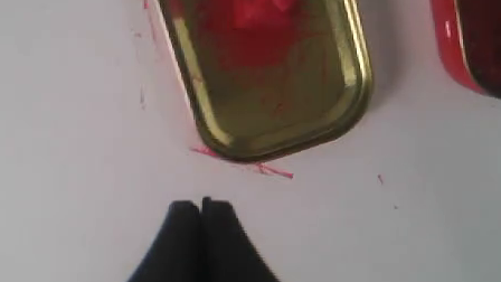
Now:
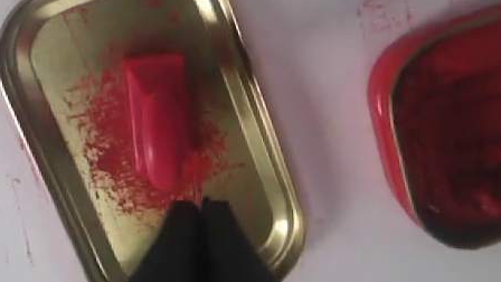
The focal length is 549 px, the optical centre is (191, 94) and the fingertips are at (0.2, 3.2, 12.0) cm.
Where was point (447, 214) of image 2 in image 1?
[492, 74]
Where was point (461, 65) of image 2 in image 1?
out of view
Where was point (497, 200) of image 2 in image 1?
out of view
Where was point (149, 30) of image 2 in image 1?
out of view
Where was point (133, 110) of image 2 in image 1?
out of view
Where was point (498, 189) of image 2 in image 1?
out of view
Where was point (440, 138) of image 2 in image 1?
[487, 12]
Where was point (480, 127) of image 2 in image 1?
out of view
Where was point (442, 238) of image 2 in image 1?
[490, 92]
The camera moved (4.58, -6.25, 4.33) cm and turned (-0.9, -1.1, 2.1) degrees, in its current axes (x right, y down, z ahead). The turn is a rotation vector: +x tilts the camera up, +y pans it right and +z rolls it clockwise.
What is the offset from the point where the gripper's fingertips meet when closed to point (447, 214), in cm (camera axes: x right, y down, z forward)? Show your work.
Same point in image 1: (492, 74)
Lens distortion: small
Without the rotation = (492, 74) rotated by (0.9, 1.1, -2.1) degrees = (505, 54)
Disparity in y = 54 − 214 = -160 px
Pixels from centre = 54 − 94 = -40 px
Depth = (focal length × move down − pixels from centre × move ahead) ÷ disparity = (549 × (-6.25) − (-40) × 4.33) ÷ (-160) = (-3431.25 − (-173.2)) ÷ (-160) = -3258.05 ÷ (-160) = 20.4 cm
Right of the camera = (x − centre x) × depth ÷ focal length = (447 − 191) × 20.4 ÷ 549 = 9.5 cm
Down from the camera = (y − centre y) × depth ÷ focal length = (214 − 94) × 20.4 ÷ 549 = 4.5 cm
From the fingertips = (right, down, depth) − fingertips = (9.5, 4.5, 20.4) − (0.2, 3.2, 12.0) = (9.3, 1.3, 8.4) cm
Would closing now pinch that exact spot? no
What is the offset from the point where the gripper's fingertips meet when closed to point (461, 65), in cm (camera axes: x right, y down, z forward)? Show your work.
Same point in image 1: out of view, so can't triangulate
Depth ≈ 20.3 cm
Right of the camera = (x − centre x) × depth ÷ focal length = (461 − 191) × 20.3 ÷ 549 = 10.0 cm
Down from the camera = (y − centre y) × depth ÷ focal length = (65 − 94) × 20.3 ÷ 549 = -1.1 cm
From the fingertips = (right, down, depth) − fingertips = (10.0, -1.1, 20.3) − (0.2, 3.2, 12.0) = (9.8, -4.3, 8.3) cm
Would closing now pinch that exact spot? no
